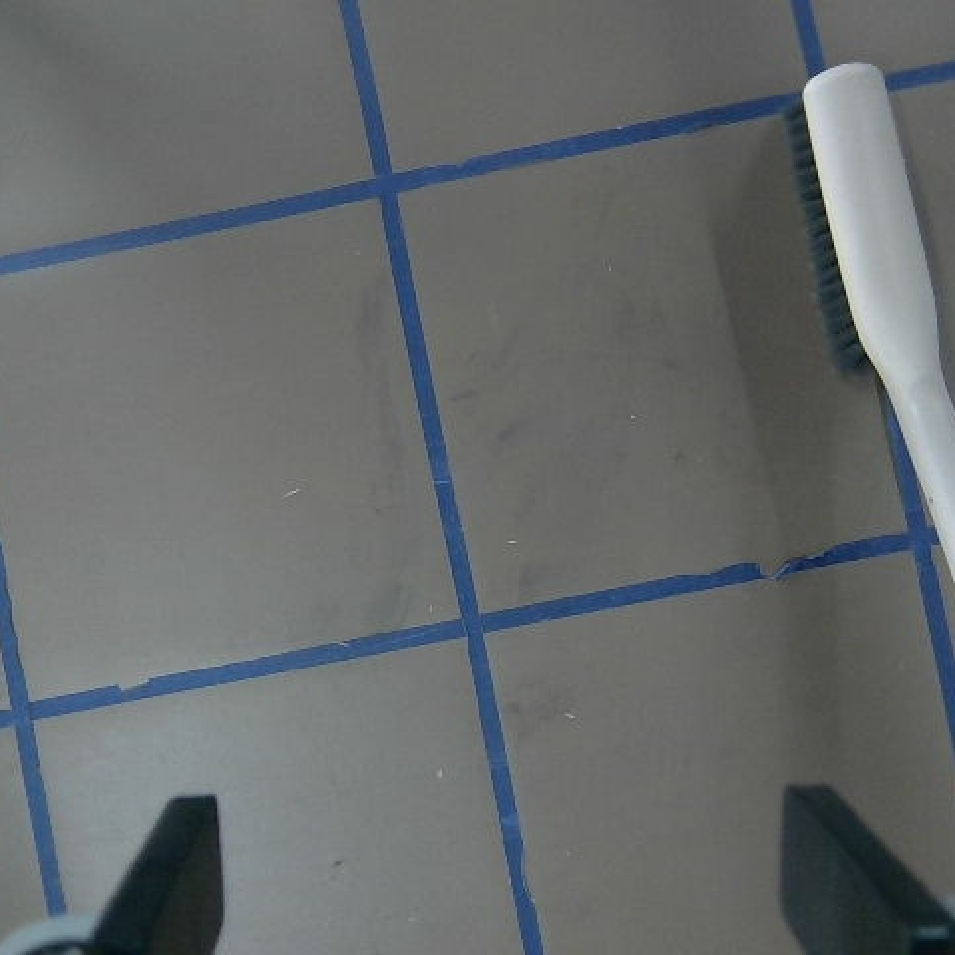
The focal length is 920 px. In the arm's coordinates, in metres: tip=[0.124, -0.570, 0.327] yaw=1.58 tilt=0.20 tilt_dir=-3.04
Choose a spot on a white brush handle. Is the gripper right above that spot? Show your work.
White brush handle: pixel (858, 160)
Where the gripper would land: (471, 647)
Error right in the image ≈ 0.187 m
Error up in the image ≈ 0.227 m
Image right, in the arm's axes = (cos(yaw), sin(yaw)) = (cos(1.58), sin(1.58)) = (-0.009, 1.000)
Image up, in the arm's axes = (-sin(yaw), cos(yaw)) = (-1.000, -0.009)
Move = error right × image right + error up × image up = 0.187 × (-0.009, 1.000) + 0.227 × (-1.000, -0.009) = (-0.229, 0.185) m
Goal = tip + move = (0.124, -0.570) + (-0.229, 0.185) = (-0.105, -0.385) m
Length of the move = √((-0.229)² + 0.185²) = 0.294 m
Lined up (within 0.02 m)? 0.294 ≥ 0.02, so no
